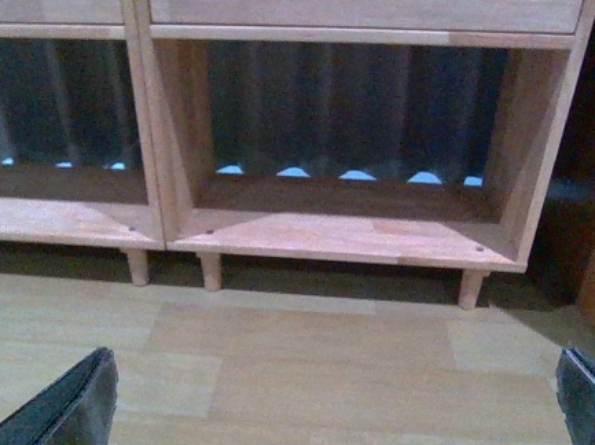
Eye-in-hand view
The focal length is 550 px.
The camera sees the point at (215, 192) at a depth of 109.8 cm.
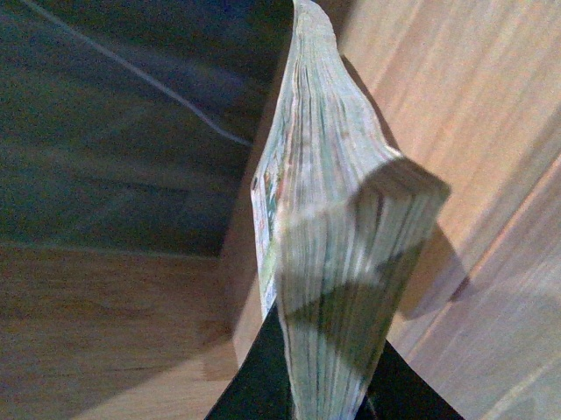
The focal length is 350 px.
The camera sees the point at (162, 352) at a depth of 35.1 cm.
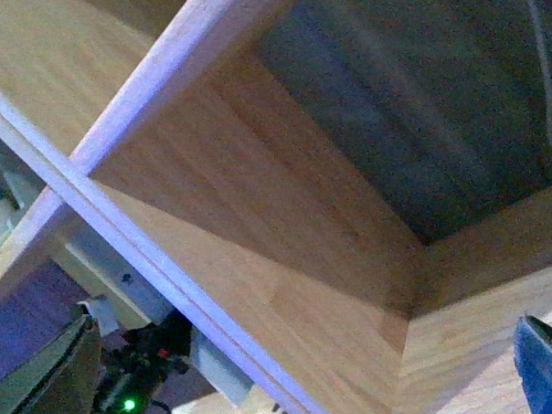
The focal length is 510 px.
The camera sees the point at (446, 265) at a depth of 56.7 cm.
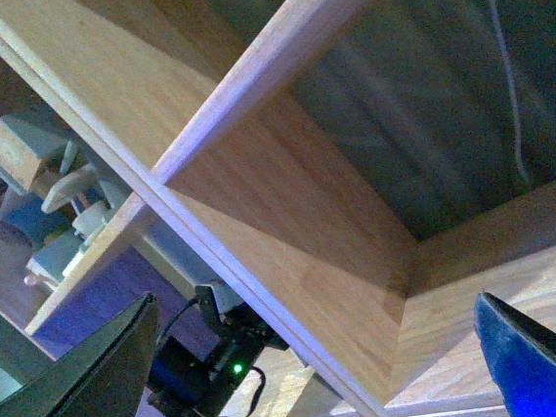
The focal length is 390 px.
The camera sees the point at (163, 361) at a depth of 41.8 cm.
